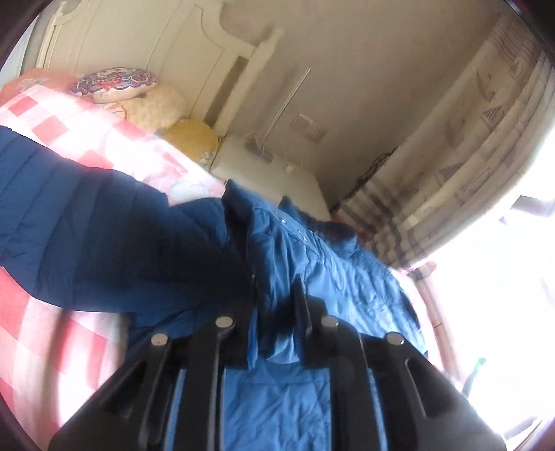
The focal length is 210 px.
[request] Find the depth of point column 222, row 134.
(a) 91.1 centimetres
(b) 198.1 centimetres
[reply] a
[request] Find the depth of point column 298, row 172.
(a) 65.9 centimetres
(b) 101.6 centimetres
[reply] b
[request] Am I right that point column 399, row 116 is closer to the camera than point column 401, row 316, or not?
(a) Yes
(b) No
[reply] b
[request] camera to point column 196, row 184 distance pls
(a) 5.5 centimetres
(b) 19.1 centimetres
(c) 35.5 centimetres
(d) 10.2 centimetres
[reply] c
